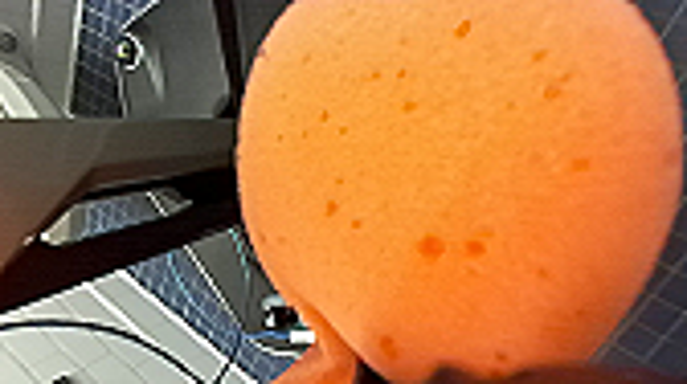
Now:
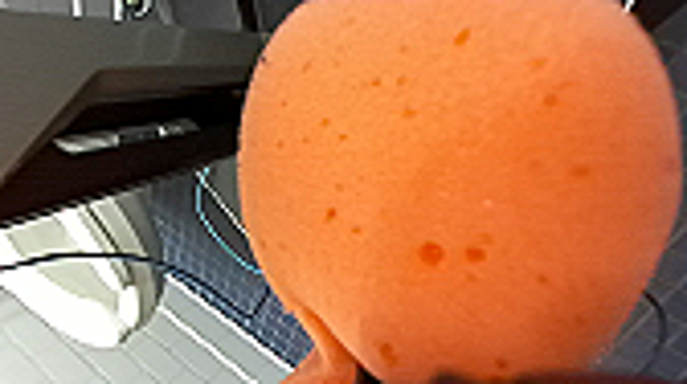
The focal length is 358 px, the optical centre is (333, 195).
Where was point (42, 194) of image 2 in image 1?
[26, 290]
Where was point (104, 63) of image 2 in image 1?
[100, 160]
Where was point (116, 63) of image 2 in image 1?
[112, 159]
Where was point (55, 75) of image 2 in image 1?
[54, 175]
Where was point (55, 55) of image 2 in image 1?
[56, 156]
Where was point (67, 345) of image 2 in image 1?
out of view
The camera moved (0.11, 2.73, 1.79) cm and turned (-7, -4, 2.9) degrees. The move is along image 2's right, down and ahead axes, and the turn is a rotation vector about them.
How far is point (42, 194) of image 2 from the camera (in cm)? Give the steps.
In image 1: (26, 290)
Lens distortion: small
With the camera's turn undone = (26, 290) rotated by (7, 4, -2.9) degrees = (78, 254)
Shift in y = 254 - 194 = 60 px
Pixels from centre = 254 - 195 = 59 px
Depth = (focal length * move down - pixels from centre * move ahead) / shift = (358 * 2.73 - 59 * 1.79) / 60 = (977.34 - 105.61) / 60 = 871.73 / 60 = 14.5 cm
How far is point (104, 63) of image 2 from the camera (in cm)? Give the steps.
In image 1: (100, 160)
Lens distortion: small
With the camera's turn undone = (100, 160) rotated by (7, 4, -2.9) degrees = (128, 129)
Shift in y = 129 - 63 = 66 px
Pixels from centre = 129 - 195 = -66 px
Depth = (focal length * move down - pixels from centre * move ahead) / shift = (358 * 2.73 - (-66) * 1.79) / 66 = (977.34 - (-118.14)) / 66 = 1095.48 / 66 = 16.6 cm
